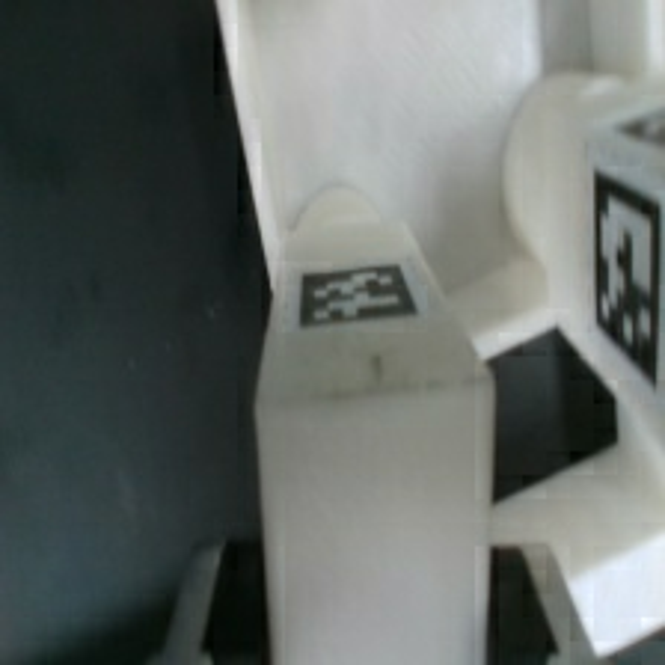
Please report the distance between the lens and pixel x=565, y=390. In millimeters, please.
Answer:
160 mm
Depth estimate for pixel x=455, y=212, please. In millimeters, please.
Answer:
147 mm
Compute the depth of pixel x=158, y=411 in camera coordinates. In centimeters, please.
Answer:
15.4 cm
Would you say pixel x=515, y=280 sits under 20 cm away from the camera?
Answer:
yes
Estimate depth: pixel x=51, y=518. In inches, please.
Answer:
6.3 in
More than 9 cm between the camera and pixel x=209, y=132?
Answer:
yes
